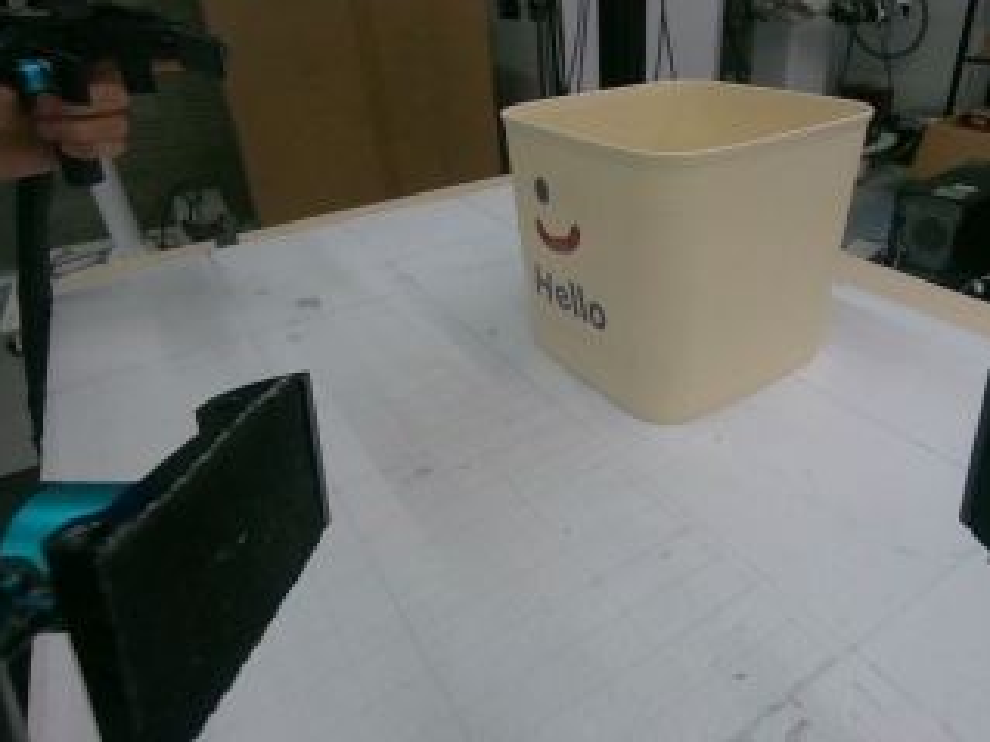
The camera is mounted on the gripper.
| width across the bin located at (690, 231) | 17.6 centimetres |
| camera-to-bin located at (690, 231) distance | 30.1 centimetres |
